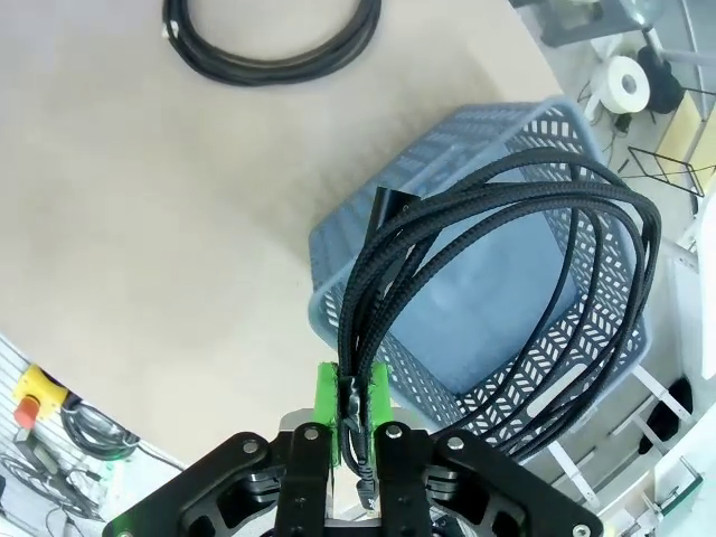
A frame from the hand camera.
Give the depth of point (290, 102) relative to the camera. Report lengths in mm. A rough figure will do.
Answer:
About 296 mm
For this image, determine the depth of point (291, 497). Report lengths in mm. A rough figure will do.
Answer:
About 80 mm
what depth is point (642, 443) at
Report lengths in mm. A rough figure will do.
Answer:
About 2252 mm
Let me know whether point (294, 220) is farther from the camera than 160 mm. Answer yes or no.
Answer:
Yes
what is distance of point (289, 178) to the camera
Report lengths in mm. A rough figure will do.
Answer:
About 323 mm
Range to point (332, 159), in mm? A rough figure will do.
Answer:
About 324 mm
